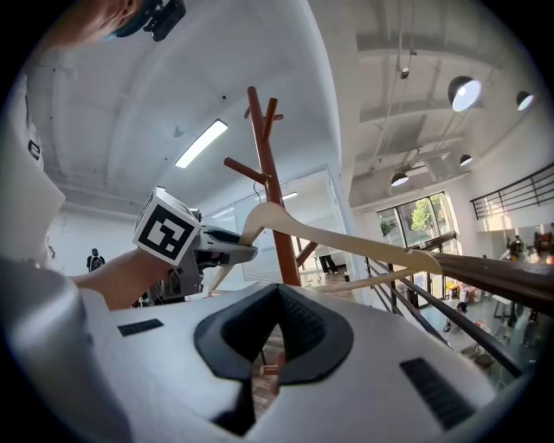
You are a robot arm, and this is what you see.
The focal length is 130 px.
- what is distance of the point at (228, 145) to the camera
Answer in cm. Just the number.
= 265.1
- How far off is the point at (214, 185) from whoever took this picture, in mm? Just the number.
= 3304
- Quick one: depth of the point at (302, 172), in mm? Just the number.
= 2244
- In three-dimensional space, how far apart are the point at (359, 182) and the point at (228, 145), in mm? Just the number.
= 4471
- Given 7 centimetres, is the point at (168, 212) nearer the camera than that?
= No.
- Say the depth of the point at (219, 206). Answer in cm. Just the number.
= 309.0
